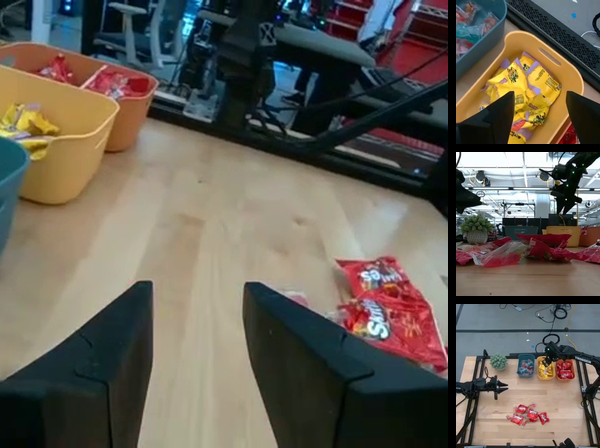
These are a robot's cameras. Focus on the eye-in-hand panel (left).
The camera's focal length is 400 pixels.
fingertip-to-red packets at x=386, y=310 displacement	right by 165 mm, down by 118 mm and forward by 185 mm
